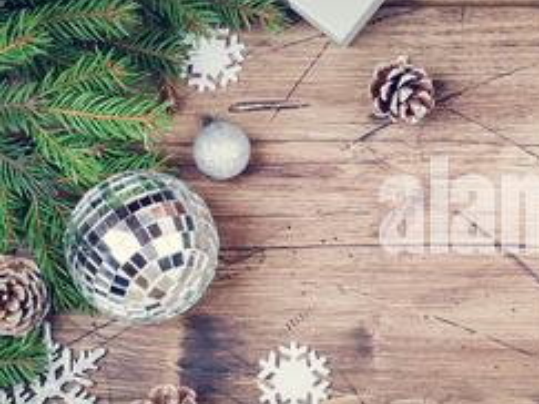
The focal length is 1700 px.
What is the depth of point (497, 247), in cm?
91.4
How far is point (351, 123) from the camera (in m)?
0.914
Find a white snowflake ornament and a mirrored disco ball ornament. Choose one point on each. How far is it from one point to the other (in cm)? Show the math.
White snowflake ornament: at (293, 380), depth ≈ 91.1 cm
Mirrored disco ball ornament: at (143, 247), depth ≈ 83.7 cm
Offset in the image plane ≈ 9.7 cm
Depth offset = 91.1 - 83.7 = 7.4 cm
Straight-line distance = √(offset in the image plane² + depth offset²) = √(9.7² + 7.4²) = 12.2 cm
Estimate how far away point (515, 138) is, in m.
0.914
